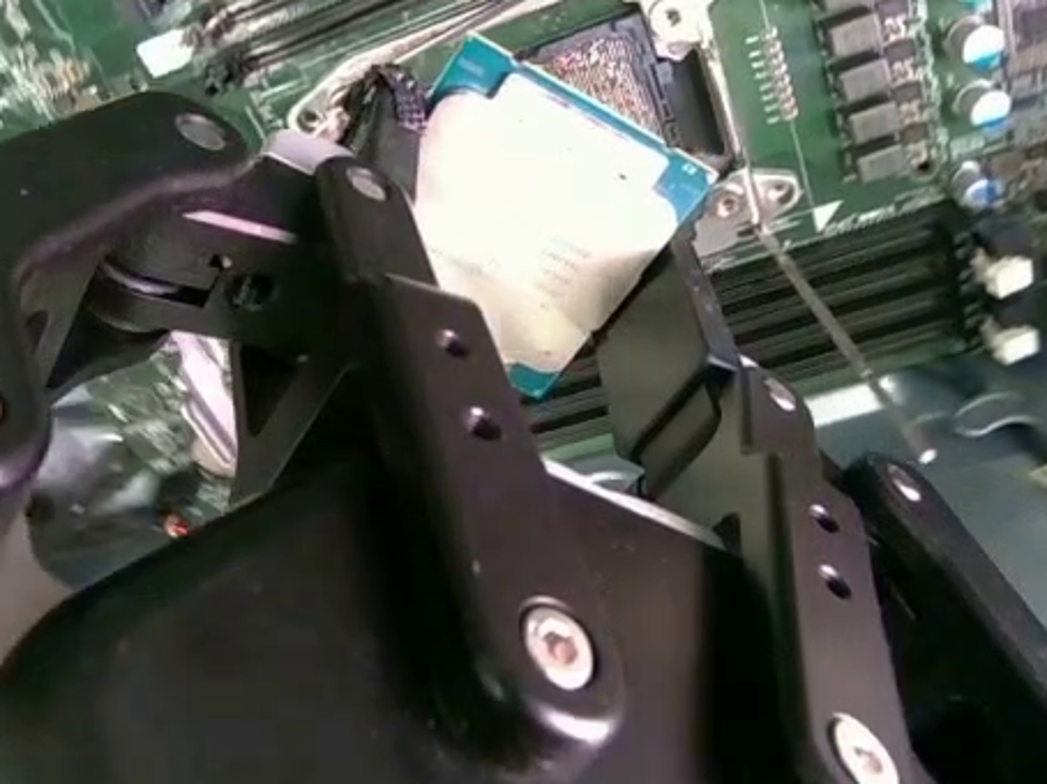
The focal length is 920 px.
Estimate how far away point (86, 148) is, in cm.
9.4
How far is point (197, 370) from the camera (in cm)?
17.7
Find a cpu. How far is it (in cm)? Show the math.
Pixel: (545, 231)
Endpoints: (430, 95), (631, 291)
Size in pixels = √((631 - 430)² + (291 - 95)²) = 281 px
Real size ≈ 4.8 cm
Distance from the camera = focal length × real size / size in pixels = 920 × 4.8 / 281 = 15.7 cm
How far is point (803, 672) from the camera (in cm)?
7.5
